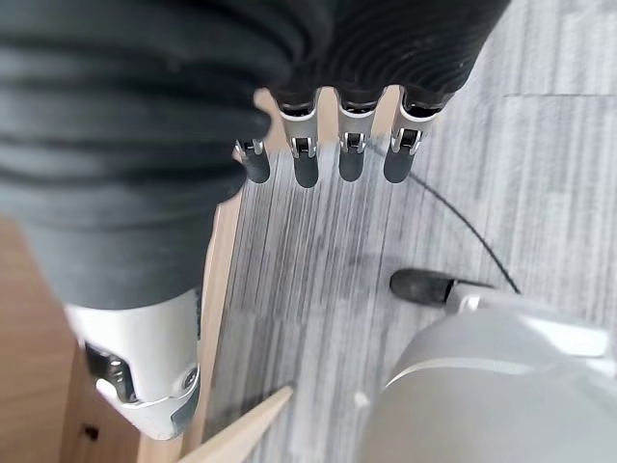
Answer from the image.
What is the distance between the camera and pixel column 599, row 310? The depth of pixel column 599, row 310 is 19.5 inches.
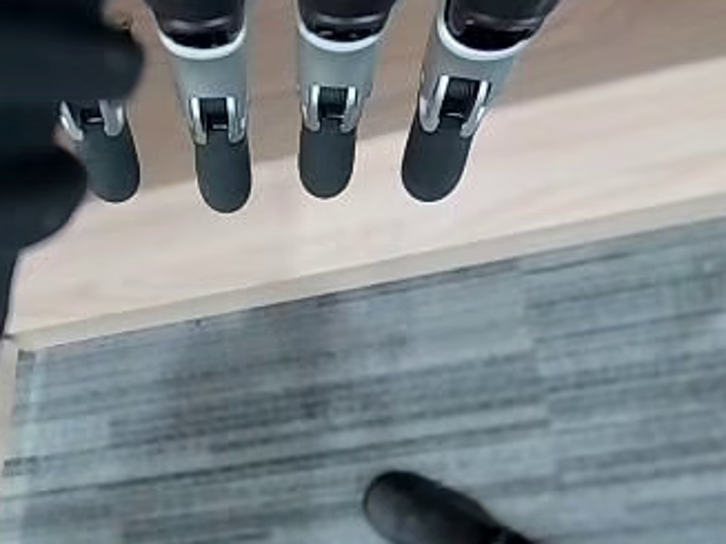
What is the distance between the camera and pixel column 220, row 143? The depth of pixel column 220, row 143 is 6.3 inches.
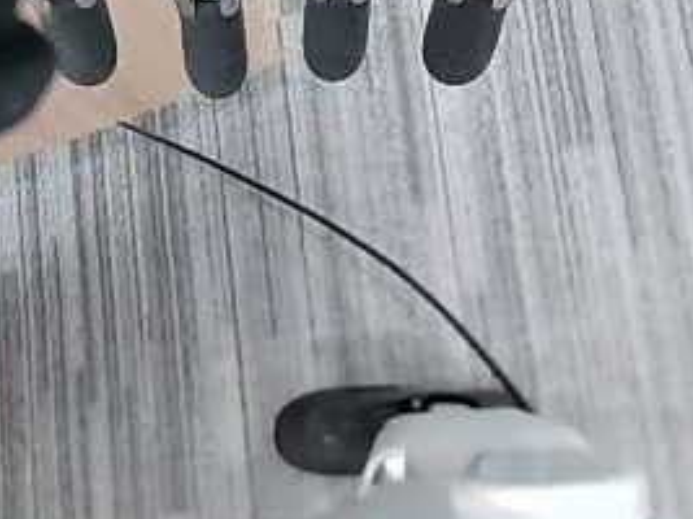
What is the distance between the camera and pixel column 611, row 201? The depth of pixel column 611, row 201 is 26.0 inches.
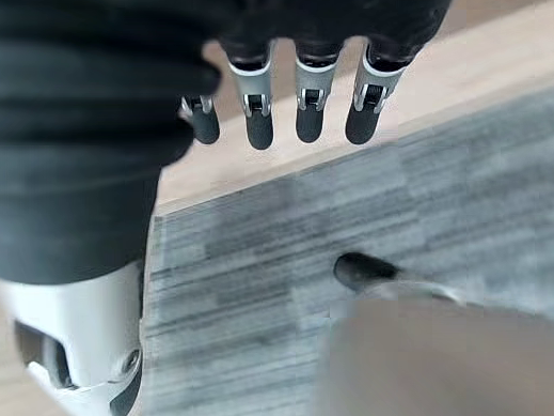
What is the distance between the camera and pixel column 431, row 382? The depth of pixel column 431, row 382 is 5.6 inches.
